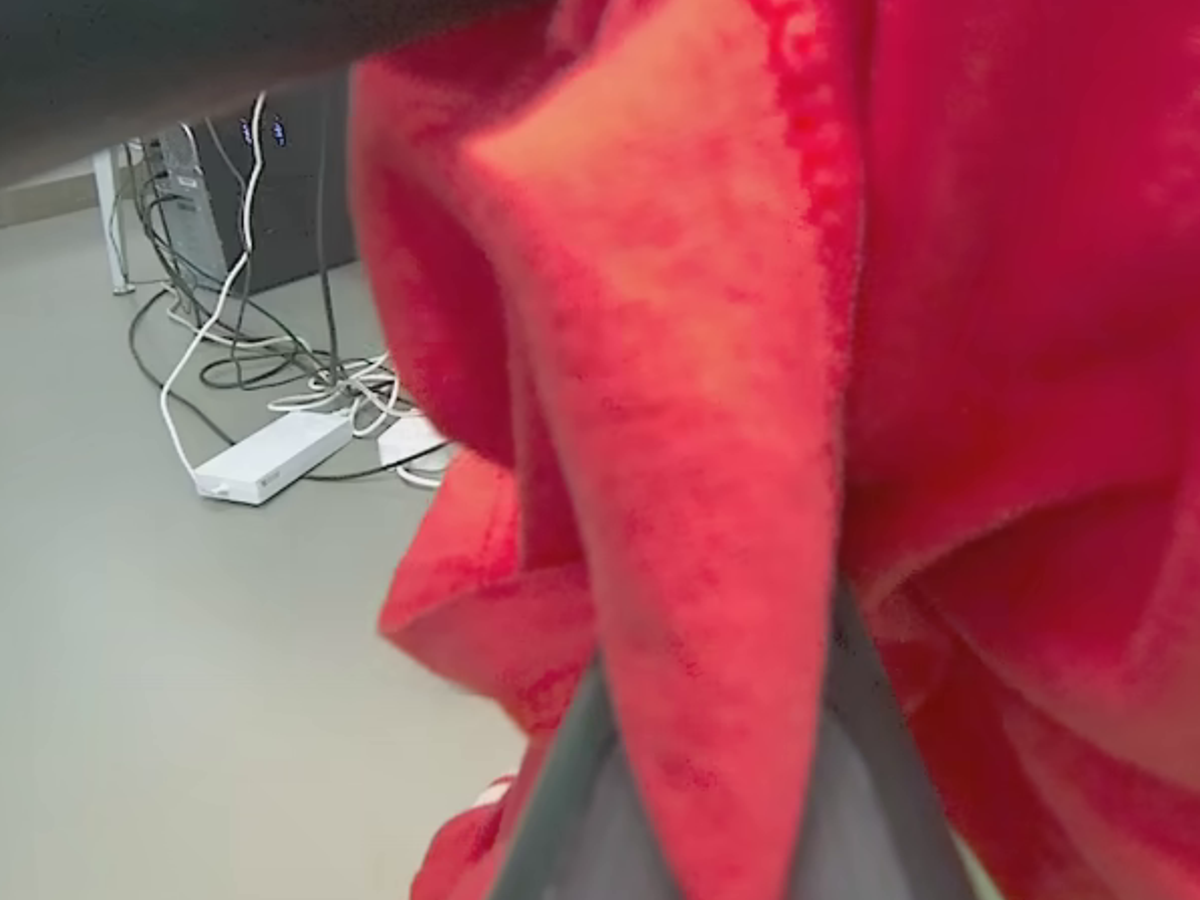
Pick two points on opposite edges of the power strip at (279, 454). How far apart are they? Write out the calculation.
True size ~ 21.5 cm
Opposite edges: (210, 496), (348, 413)
Apparent size = sqrt((348 - 210)**2 + (496 - 413)**2) = 161 px
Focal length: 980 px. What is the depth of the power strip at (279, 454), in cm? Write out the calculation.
Distance = focal length * true size / apparent size = 980 * 21.5 / 161 = 130.9 cm
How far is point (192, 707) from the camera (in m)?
0.88
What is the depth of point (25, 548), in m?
1.11
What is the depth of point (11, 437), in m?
1.36
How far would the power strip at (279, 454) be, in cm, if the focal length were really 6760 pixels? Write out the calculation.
Distance = focal length * true size / apparent size = 6760 * 21.5 / 161 = 902.7 cm
